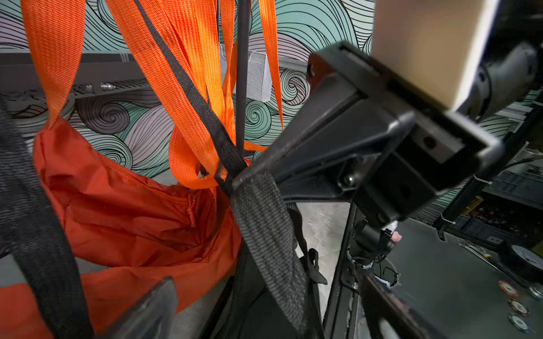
Looking at this photo, what's the depth of the spot at (463, 128) (centimetres)? Return JSON.
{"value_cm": 8.1}
How far from the spot at (209, 83) is the spot at (199, 236) (centimetres)? Return JSON.
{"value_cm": 25.2}
Which is farther away in this picture, the spot at (479, 45) or the spot at (199, 236)? Return JSON.
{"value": "spot at (199, 236)"}
Let me know the depth of the spot at (443, 78). Report lengths in centimetres. Return JSON.
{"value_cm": 8.1}
